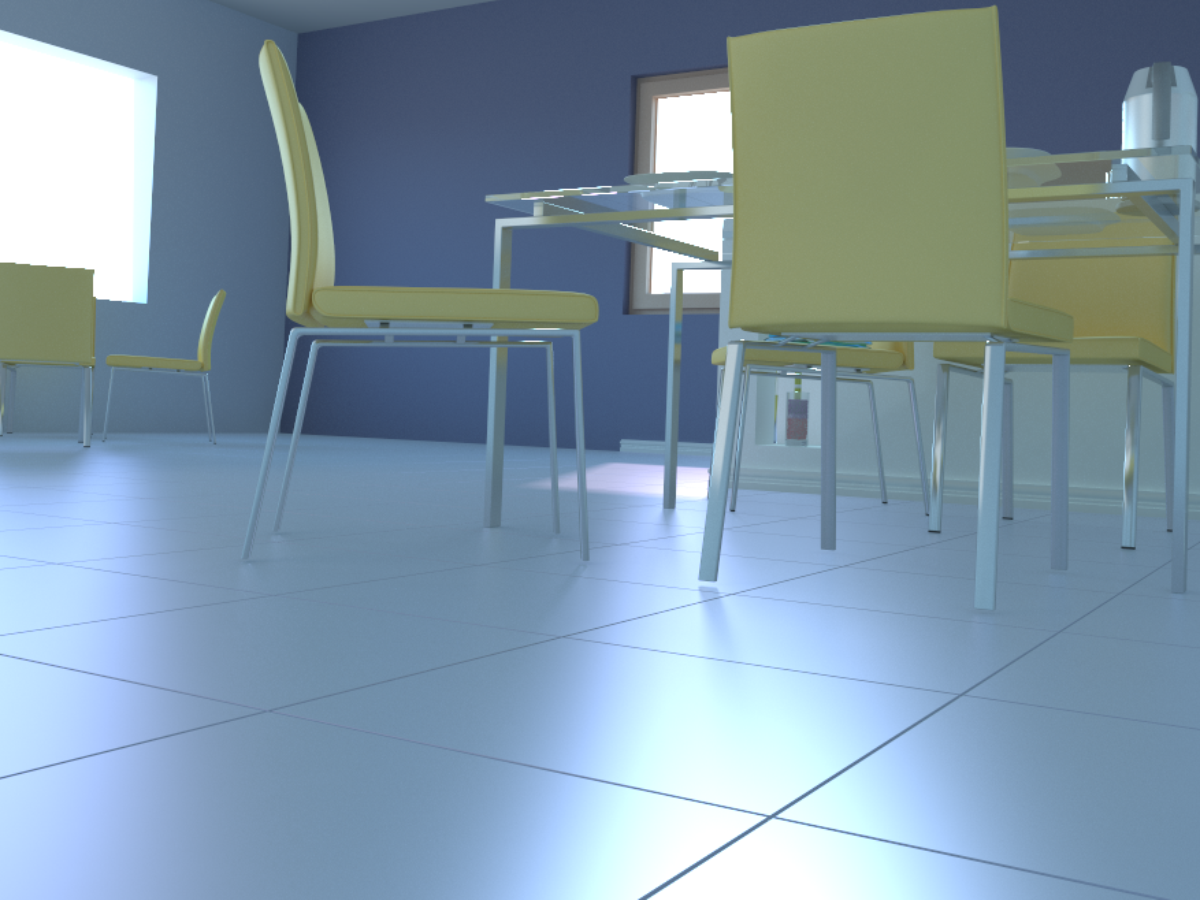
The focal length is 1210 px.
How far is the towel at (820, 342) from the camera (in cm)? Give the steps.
Edges: (765, 338), (870, 347)
Physical size ≈ 25.2 cm
Apparent size = √((870 - 765)² + (347 - 338)²) = 105 px
Depth = focal length × physical size / apparent size = 1210 × 25.2 / 105 = 290.4 cm
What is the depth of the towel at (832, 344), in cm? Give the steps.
Edges: (791, 341), (871, 346)
Physical size ≈ 19.3 cm
Apparent size = √((871 - 791)² + (346 - 341)²) = 80 px
Depth = focal length × physical size / apparent size = 1210 × 19.3 / 80 = 291.9 cm
